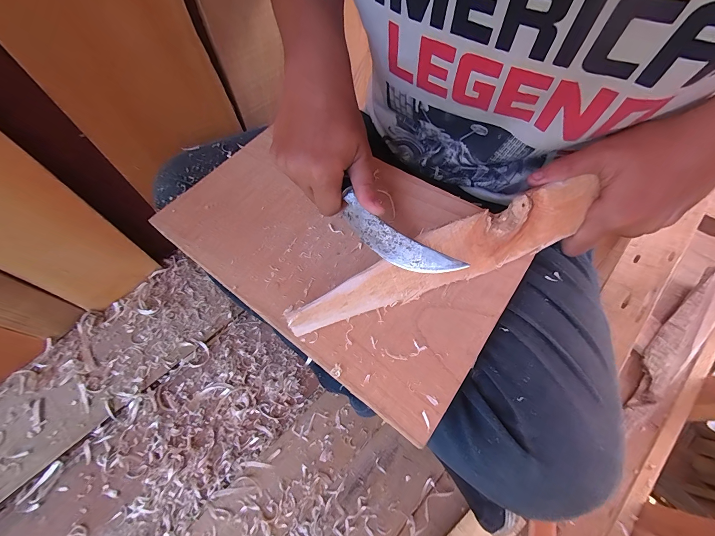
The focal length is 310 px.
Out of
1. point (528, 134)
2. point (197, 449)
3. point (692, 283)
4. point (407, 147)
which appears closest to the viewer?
point (528, 134)

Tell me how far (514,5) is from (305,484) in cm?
50.6

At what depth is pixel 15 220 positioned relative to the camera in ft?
1.15

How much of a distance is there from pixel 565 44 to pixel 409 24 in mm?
112

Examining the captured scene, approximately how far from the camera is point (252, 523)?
367mm

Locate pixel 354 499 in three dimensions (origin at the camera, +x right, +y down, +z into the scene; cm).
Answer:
(-0.4, 28.6, 38.2)

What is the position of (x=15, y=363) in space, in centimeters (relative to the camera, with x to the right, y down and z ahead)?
(-49.4, 13.8, 44.6)

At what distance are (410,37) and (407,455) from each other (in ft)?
1.50

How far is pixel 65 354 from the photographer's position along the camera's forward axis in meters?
0.46

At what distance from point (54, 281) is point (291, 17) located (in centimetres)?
45.0

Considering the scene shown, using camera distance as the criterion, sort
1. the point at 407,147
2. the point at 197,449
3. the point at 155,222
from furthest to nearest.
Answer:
the point at 197,449 → the point at 407,147 → the point at 155,222

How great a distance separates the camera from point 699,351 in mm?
451

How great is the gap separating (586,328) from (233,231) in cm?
33.3

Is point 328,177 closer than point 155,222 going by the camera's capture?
Yes

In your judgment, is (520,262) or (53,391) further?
(53,391)

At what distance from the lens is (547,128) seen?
0.834 ft

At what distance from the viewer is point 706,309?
0.46 m

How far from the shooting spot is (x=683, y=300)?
478 mm

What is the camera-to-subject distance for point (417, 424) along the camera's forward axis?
0.699 feet

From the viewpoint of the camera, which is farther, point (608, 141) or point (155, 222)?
point (155, 222)

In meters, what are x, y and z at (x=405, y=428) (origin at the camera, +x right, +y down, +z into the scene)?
(0.033, 0.110, 0.213)

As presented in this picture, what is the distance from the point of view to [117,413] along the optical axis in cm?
42.7

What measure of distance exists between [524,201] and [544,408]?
15.6 centimetres
